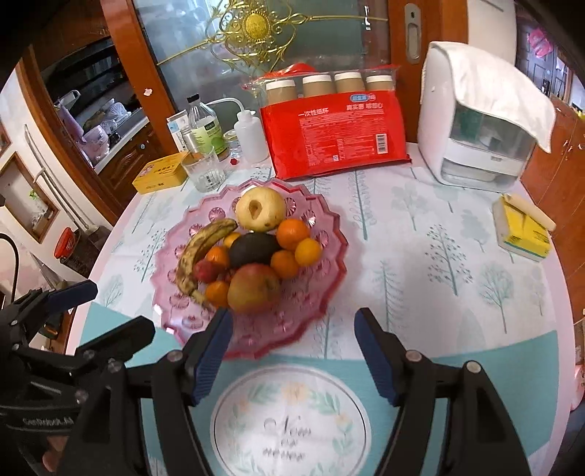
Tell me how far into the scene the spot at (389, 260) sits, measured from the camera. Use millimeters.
~314 mm
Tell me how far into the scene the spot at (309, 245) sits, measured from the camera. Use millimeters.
~278 mm
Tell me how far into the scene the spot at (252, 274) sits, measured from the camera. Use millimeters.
~258 mm
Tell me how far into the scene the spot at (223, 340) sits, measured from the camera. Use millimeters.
~97 mm
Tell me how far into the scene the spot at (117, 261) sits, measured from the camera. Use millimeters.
~413 mm
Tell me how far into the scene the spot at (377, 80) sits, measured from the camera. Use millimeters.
~315 mm
